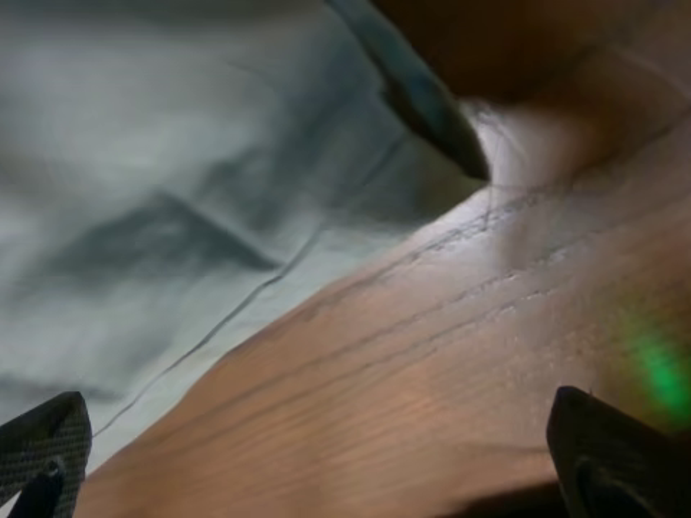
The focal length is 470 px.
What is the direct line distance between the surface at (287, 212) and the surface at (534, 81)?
Approx. 5.3 cm

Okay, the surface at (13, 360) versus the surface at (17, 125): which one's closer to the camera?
The surface at (17, 125)

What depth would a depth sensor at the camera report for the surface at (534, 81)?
Approx. 8.0 cm

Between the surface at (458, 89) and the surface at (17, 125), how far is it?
Approx. 8.7 cm

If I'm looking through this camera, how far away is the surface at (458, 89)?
Approx. 8.2 cm

